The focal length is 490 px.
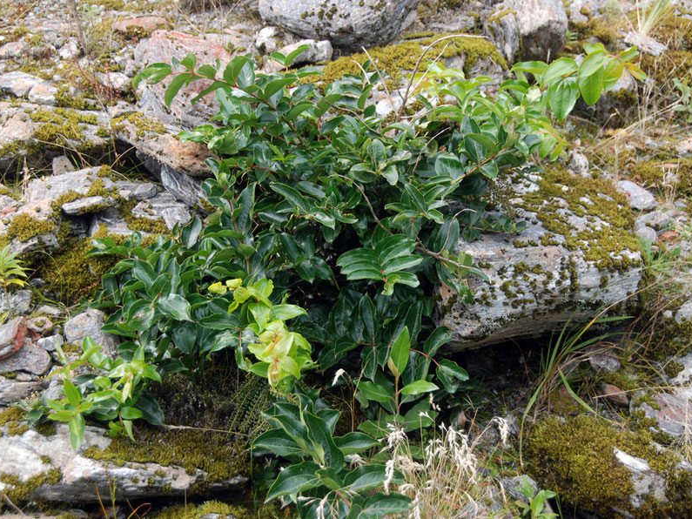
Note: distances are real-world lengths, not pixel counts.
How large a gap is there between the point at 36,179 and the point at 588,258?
12.7 ft

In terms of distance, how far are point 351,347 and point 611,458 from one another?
159 cm

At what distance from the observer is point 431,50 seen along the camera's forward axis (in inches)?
176

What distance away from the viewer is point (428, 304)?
294cm

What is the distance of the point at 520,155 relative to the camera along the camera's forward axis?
9.52 feet

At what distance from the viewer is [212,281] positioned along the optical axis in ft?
9.63

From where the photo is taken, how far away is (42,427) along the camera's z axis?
2435 millimetres

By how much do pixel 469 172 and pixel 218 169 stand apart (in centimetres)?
148

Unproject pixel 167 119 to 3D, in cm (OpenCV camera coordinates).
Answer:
(-148, -116, 401)

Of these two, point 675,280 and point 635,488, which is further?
point 675,280

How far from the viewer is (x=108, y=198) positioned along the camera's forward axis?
352cm

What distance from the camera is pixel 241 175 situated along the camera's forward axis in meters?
3.15

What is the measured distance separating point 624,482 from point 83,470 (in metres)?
2.80

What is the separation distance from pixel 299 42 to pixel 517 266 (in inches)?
127

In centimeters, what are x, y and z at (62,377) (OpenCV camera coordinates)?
(-159, 66, 270)

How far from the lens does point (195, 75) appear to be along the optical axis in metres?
2.64

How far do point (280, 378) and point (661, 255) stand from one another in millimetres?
3045

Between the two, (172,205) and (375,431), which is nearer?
(375,431)

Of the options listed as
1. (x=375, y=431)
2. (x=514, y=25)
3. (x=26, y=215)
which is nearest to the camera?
(x=375, y=431)

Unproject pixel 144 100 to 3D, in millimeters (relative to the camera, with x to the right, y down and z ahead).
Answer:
(-1838, -1446, 4396)

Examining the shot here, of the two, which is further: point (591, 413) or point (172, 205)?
point (172, 205)

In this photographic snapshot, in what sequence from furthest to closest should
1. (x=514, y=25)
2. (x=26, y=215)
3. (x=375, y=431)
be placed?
(x=514, y=25) > (x=26, y=215) > (x=375, y=431)

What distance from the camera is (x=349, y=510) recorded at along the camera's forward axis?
78.9 inches
